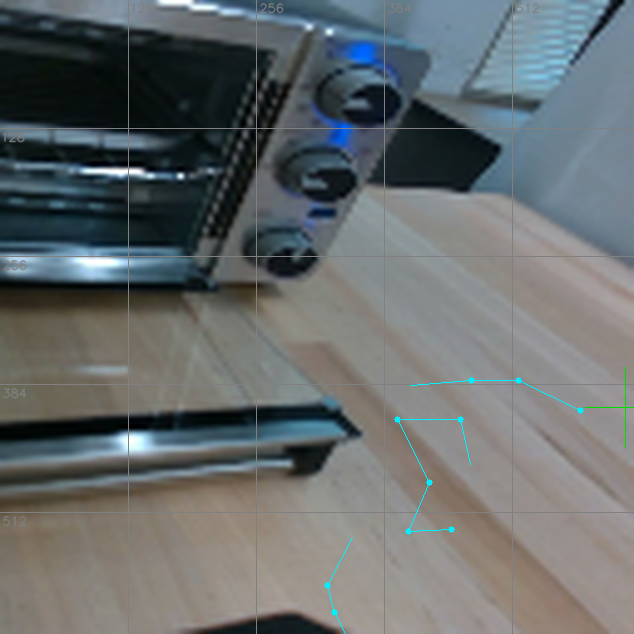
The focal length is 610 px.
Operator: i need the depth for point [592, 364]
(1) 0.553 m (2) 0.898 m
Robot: 1
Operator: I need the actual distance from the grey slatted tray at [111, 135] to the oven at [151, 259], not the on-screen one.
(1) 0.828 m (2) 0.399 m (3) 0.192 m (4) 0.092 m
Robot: 4
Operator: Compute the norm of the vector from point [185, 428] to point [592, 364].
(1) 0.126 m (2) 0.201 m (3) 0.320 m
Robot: 3
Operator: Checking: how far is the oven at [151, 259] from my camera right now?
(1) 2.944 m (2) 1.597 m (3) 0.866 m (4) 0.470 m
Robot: 4
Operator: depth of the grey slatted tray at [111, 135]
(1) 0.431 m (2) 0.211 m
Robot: 1
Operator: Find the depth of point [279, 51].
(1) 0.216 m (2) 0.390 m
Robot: 2
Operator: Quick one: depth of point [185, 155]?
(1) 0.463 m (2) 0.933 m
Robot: 1
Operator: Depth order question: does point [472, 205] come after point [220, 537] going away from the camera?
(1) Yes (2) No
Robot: 1
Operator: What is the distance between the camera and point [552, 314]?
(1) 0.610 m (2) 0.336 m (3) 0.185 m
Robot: 1
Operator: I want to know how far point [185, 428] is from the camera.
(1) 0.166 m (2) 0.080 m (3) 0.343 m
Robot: 3
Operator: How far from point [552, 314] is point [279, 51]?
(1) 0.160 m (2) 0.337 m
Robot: 2
